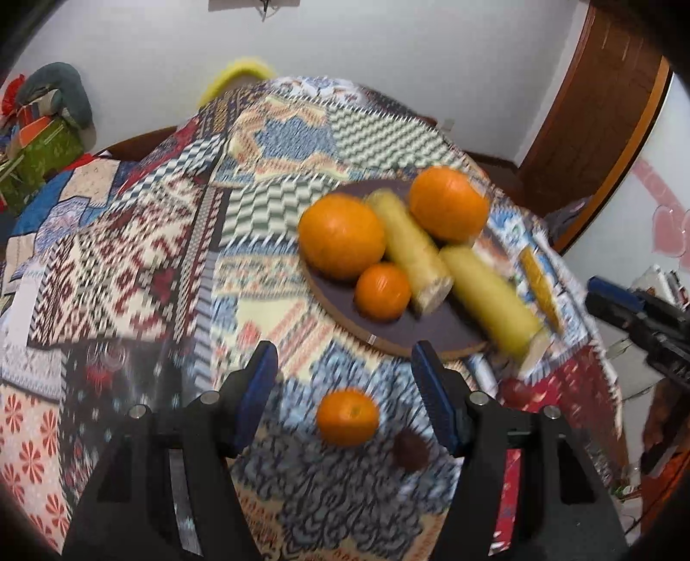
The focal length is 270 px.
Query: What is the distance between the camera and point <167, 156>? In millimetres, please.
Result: around 334 millimetres
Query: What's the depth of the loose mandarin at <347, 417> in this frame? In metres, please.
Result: around 0.114 metres
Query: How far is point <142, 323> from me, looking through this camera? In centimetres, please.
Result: around 13.2 centimetres
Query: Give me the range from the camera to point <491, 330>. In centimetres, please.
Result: around 15.4 centimetres
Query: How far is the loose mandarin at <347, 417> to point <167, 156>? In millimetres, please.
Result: around 457 millimetres
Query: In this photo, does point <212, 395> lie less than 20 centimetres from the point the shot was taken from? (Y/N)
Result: Y
